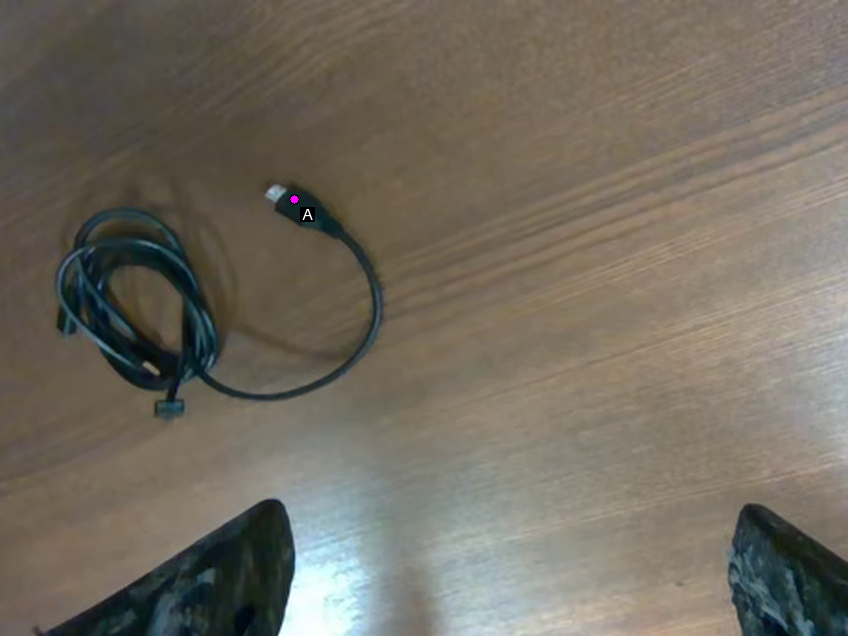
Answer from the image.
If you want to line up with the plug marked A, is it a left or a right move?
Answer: Left
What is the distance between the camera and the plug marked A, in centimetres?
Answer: Around 38.6 cm
